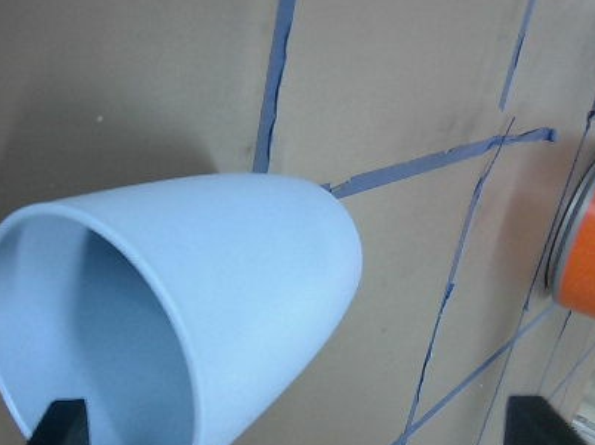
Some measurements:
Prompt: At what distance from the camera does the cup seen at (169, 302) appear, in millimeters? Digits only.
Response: 148

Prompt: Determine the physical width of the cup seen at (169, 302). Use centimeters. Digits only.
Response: 10.3

